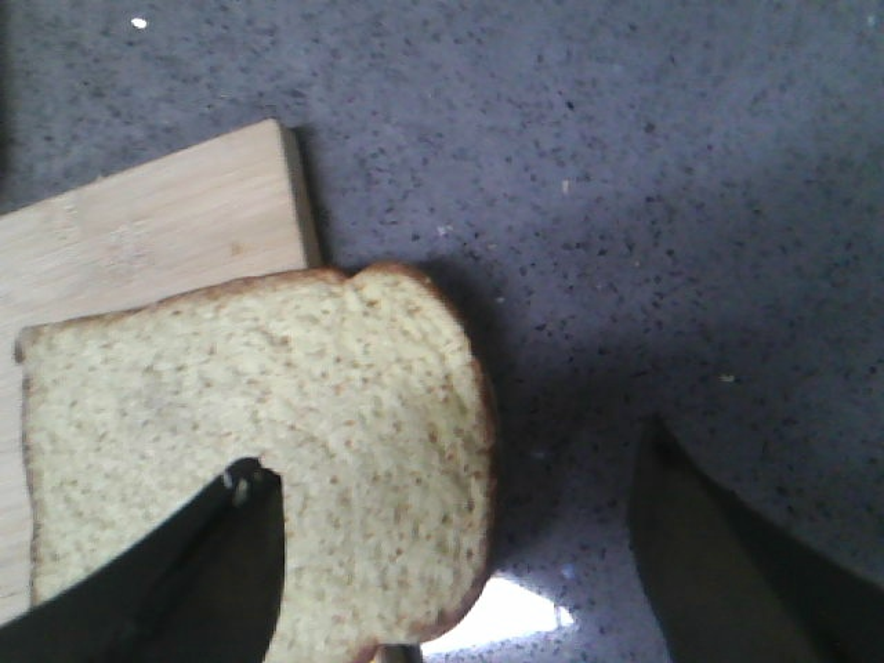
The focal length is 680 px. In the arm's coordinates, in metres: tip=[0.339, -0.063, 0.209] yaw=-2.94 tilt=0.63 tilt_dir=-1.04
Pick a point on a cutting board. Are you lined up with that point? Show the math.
Cutting board: pixel (213, 213)
Where the gripper would land if lowered straight down: (526, 490)
Error right in the picture ≈ -0.099 m
Error up in the picture ≈ 0.093 m
Picture right, in the arm's axes = (cos(yaw), sin(yaw)) = (cos(-2.94), sin(-2.94)) = (-0.980, -0.200)
Picture up, in the arm's axes = (-sin(yaw), cos(yaw)) = (0.200, -0.980)
Move = error right * picture right + error up * picture up = -0.099 * (-0.980, -0.200) + 0.093 * (0.200, -0.980) = (0.116, -0.071) m
New position = tip + move = (0.339, -0.063) + (0.116, -0.071) = (0.455, -0.134) m
Length of the move = sqrt(0.116^2 + (-0.071)^2) = 0.136 m
Lined up (within 0.02 m)? 0.136 >= 0.02, so no
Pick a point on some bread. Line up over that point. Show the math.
Bread: pixel (323, 373)
Where the gripper would land if lowered straight down: (526, 490)
Error right in the picture ≈ -0.052 m
Error up in the picture ≈ 0.034 m
Picture right, in the arm's axes = (cos(yaw), sin(yaw)) = (cos(-2.94), sin(-2.94)) = (-0.980, -0.200)
Picture up, in the arm's axes = (-sin(yaw), cos(yaw)) = (0.200, -0.980)
Move = error right * picture right + error up * picture up = -0.052 * (-0.980, -0.200) + 0.034 * (0.200, -0.980) = (0.058, -0.023) m
New position = tip + move = (0.339, -0.063) + (0.058, -0.023) = (0.397, -0.086) m
Length of the move = sqrt(0.058^2 + (-0.023)^2) = 0.062 m
Already lined up (within 0.02 m)? 0.062 >= 0.02, so no
